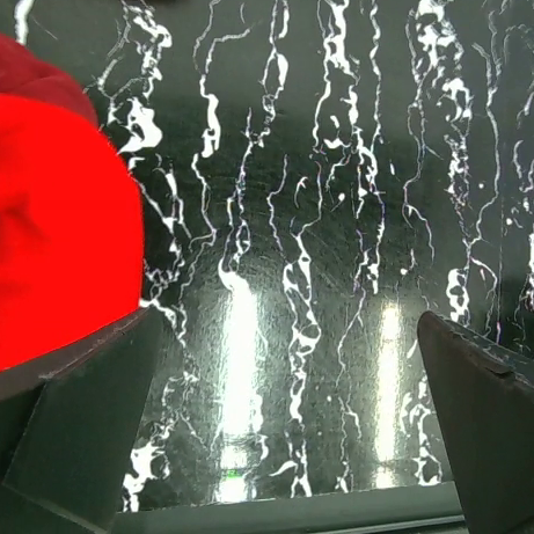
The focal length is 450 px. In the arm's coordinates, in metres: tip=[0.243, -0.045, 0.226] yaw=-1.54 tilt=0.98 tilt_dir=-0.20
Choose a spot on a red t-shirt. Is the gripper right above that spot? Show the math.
Red t-shirt: at (21, 239)
Where the gripper would land: (200, 303)
Error right in the image ≈ -0.103 m
Error up in the image ≈ 0.033 m
Image right, in the arm's axes = (cos(yaw), sin(yaw)) = (cos(-1.54), sin(-1.54)) = (0.031, -1.000)
Image up, in the arm's axes = (-sin(yaw), cos(yaw)) = (1.000, 0.031)
Move = error right * image right + error up * image up = -0.103 * (0.031, -1.000) + 0.033 * (1.000, 0.031) = (0.030, 0.104) m
New position = tip + move = (0.243, -0.045) + (0.030, 0.104) = (0.273, 0.059) m
Length of the move = sqrt(0.030^2 + 0.104^2) = 0.108 m
Lined up (within 0.02 m)? 0.108 >= 0.02, so no
